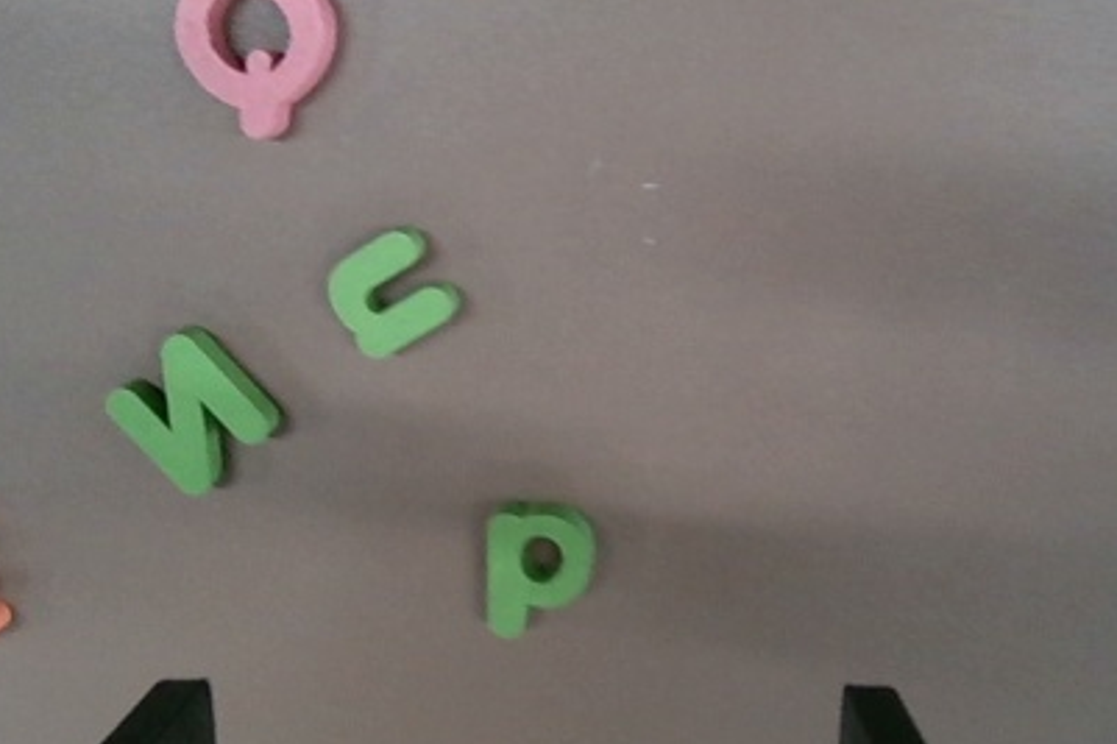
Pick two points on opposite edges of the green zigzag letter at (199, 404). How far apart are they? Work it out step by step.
Real size ~ 3.1 cm
Edge pixels: (149, 452), (241, 367)
Size in pixels = sqrt((241 - 149)**2 + (452 - 367)**2) = 125 px
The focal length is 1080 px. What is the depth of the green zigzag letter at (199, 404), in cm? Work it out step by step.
Depth = focal length * real size / size in pixels = 1080 * 3.1 / 125 = 26.8 cm
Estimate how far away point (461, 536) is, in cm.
26.4
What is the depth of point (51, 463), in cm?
26.8
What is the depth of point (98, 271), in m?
0.254
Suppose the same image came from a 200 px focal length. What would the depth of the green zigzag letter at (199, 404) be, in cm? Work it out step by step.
Depth = focal length * real size / size in pixels = 200 * 3.1 / 125 = 5.0 cm
